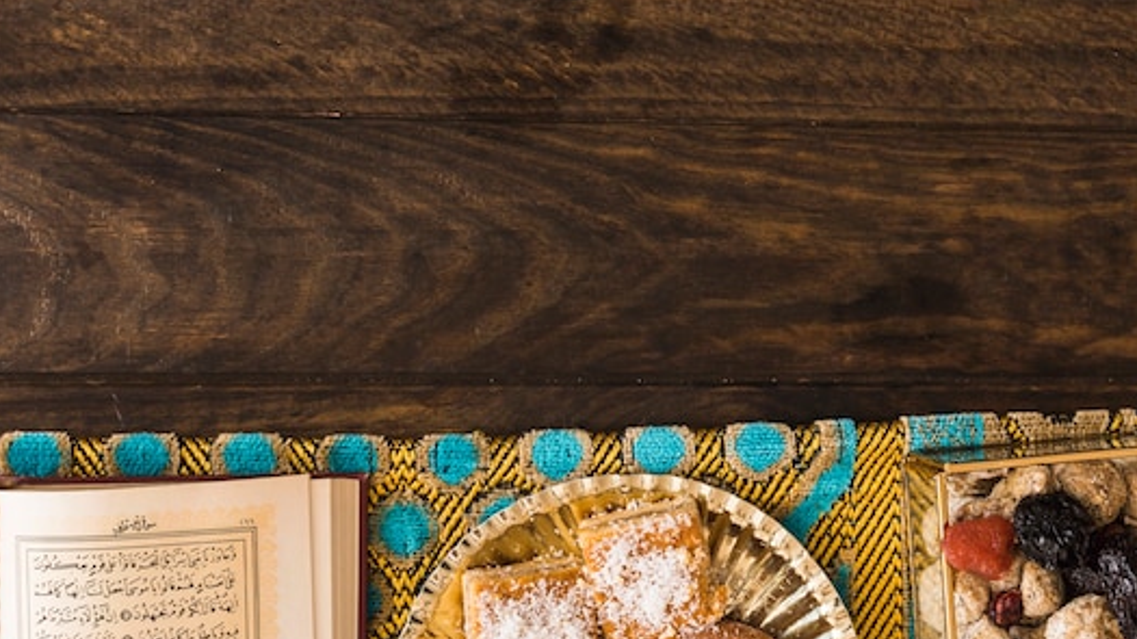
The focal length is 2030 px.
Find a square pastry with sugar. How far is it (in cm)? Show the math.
Pixel: (650, 570)
Edge pixels: (616, 512), (681, 627)
Size in pixels = sqrt((681 - 616)^2 + (627 - 512)^2) = 132 px
True size: about 6.0 cm
Distance = focal length * true size / size in pixels = 2030 * 6.0 / 132 = 92.3 cm
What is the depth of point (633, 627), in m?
0.93
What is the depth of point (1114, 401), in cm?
96.7
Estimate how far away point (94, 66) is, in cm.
94.1
